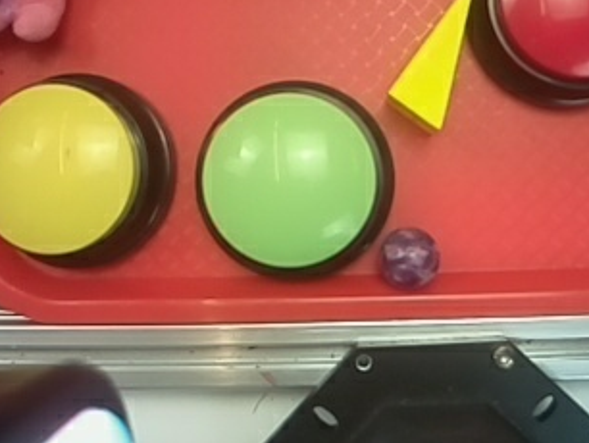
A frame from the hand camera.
(1) How far is the yellow wedge at [435, 64] from me, looking through this camera? A rough figure will do.
Solution: 252 millimeters
(2) Along the viewing direction, how far away is the surface at [176, 391]? A rough figure will do.
Solution: 296 millimeters
(3) Tell me the distance from the viewpoint to the surface at [561, 382]. A rough figure will do.
Solution: 275 millimeters
(4) Find the distance between the surface at [179, 347] and the camera. A rough figure will do.
Solution: 294 millimeters
(5) Report the point-to-point distance between the surface at [563, 187] and the yellow wedge at [435, 64]. A rough figure will do.
Solution: 84 millimeters
(6) What depth would a depth sensor at the camera report for the surface at [430, 314]? A rough figure will do.
Solution: 275 millimeters
(7) Distance of the surface at [563, 187] from the lens? A rough figure will do.
Solution: 276 millimeters
